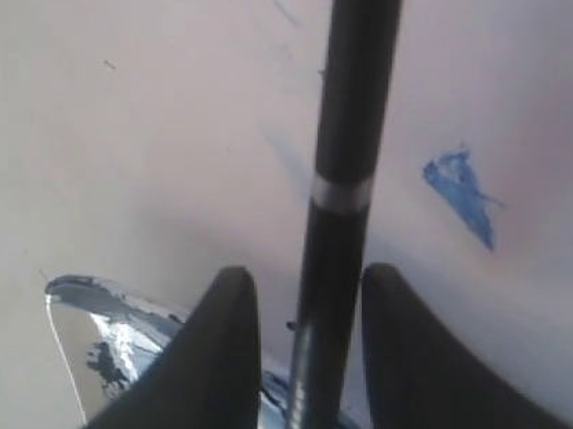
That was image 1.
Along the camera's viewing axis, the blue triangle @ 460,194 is 135 millimeters out.
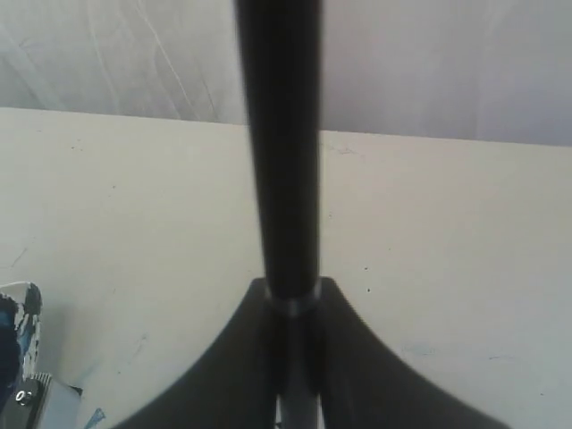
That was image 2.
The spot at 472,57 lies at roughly 510 millimeters from the camera.
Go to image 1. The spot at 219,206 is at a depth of 199 millimeters.
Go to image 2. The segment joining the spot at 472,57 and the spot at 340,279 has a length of 304 millimeters.
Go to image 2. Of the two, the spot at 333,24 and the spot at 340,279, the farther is the spot at 333,24.
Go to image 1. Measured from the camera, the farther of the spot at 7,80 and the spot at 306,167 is the spot at 7,80.
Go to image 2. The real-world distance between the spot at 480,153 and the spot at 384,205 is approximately 123 millimeters.
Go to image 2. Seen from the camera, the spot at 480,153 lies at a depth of 480 millimeters.
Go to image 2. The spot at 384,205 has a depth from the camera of 460 millimeters.
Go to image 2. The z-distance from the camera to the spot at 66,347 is 424 millimeters.
